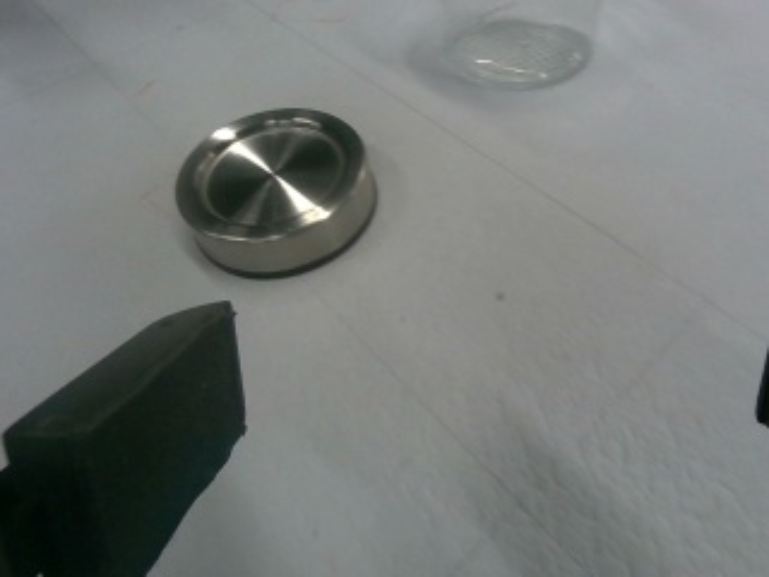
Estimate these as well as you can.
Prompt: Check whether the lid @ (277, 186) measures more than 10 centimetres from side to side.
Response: No.

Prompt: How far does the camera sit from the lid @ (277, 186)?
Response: 7.5 inches.

